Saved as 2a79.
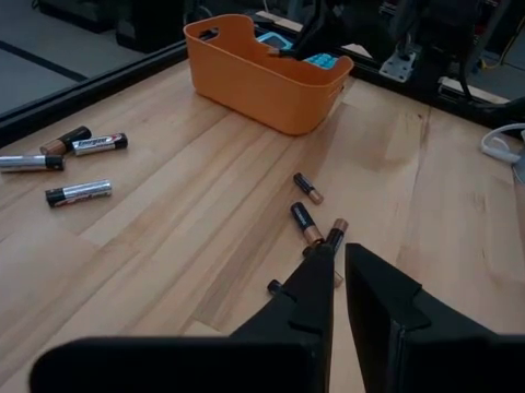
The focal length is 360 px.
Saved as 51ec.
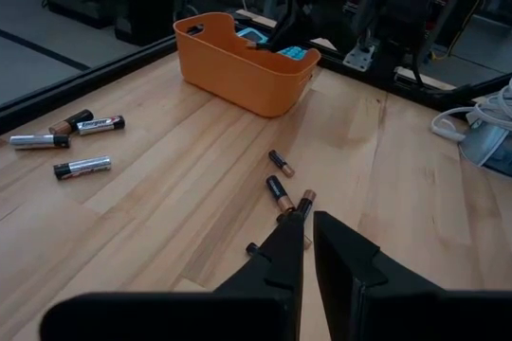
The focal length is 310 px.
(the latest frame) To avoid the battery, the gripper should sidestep right.
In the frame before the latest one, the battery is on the left.
